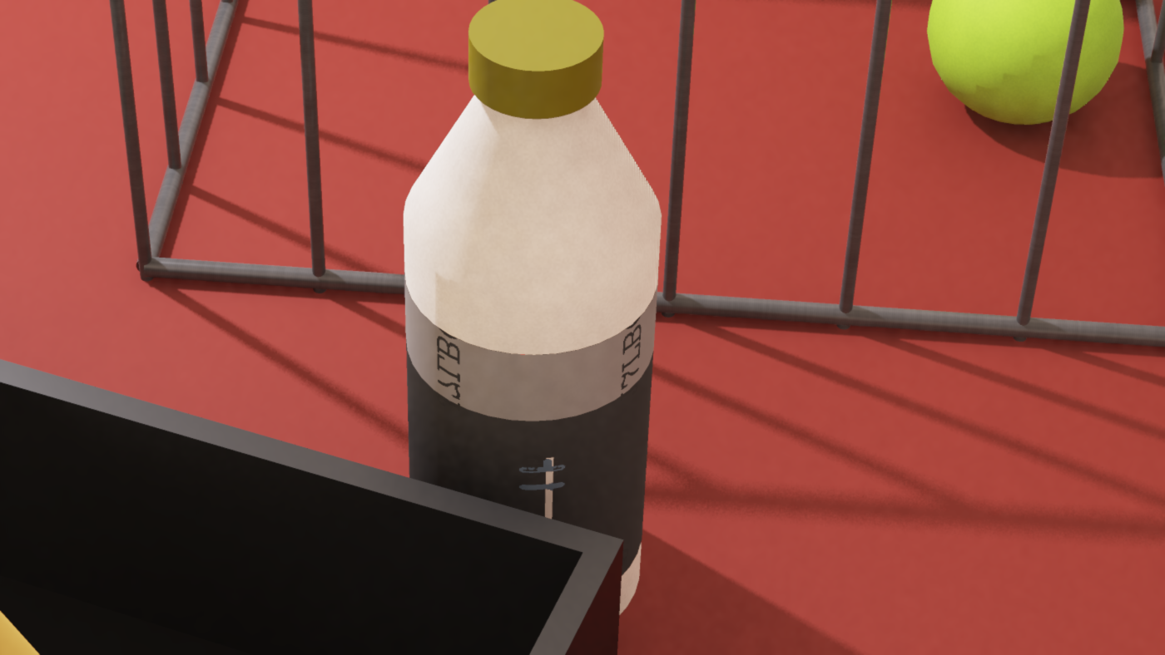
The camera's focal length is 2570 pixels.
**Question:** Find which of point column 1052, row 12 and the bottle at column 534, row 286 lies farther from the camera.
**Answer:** point column 1052, row 12

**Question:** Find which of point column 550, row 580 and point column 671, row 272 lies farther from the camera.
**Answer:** point column 671, row 272

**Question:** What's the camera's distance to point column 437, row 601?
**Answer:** 0.611 m

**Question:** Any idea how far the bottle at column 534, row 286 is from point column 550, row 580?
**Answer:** 0.069 m

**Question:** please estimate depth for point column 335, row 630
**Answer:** 0.632 m

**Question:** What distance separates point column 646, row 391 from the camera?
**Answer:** 0.627 m

